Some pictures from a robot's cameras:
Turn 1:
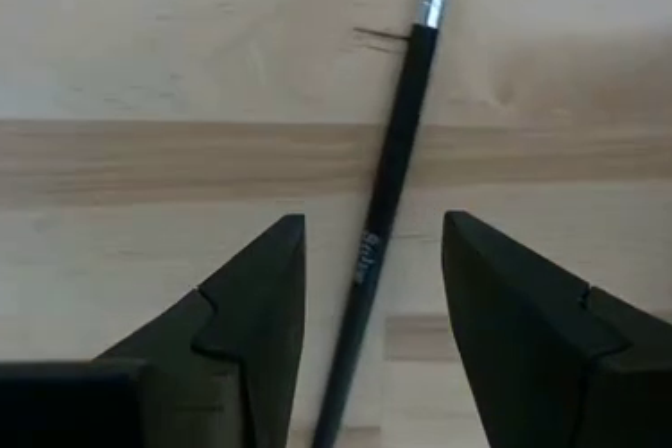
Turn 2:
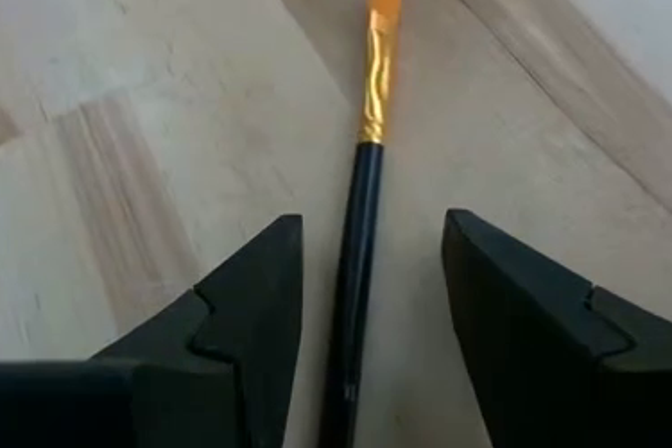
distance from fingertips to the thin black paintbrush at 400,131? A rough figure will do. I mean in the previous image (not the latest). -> 3 cm.
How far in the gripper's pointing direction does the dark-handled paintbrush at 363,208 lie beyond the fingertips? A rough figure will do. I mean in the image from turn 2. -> 1 cm.
